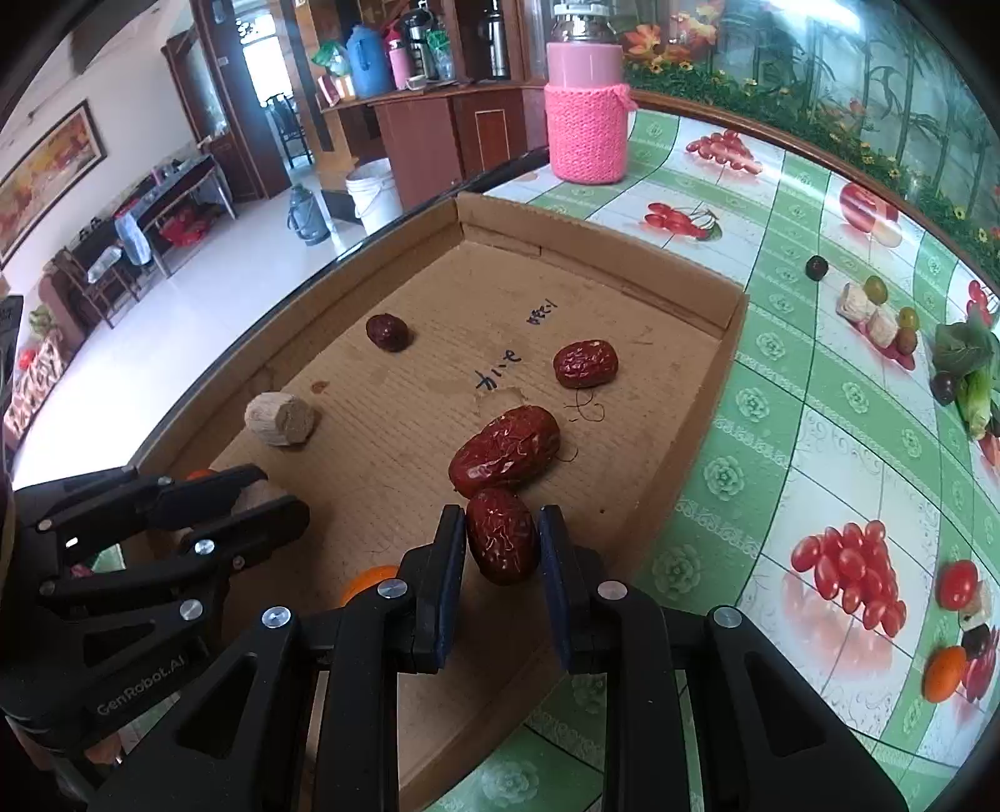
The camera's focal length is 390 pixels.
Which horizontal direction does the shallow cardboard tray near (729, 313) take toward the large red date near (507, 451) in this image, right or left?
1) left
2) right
1) left

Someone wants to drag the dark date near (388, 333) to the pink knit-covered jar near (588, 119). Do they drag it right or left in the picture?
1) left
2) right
2) right

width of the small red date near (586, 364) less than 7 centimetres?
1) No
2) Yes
2) Yes

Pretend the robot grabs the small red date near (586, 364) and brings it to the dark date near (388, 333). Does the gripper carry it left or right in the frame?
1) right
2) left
2) left

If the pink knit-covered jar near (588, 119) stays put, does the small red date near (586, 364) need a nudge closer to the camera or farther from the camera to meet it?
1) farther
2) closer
1) farther

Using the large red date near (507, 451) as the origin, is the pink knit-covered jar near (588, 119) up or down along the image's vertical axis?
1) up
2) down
1) up

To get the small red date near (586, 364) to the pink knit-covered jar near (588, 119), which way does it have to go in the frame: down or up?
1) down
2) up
2) up

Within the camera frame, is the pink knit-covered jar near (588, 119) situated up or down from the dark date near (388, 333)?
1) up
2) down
1) up

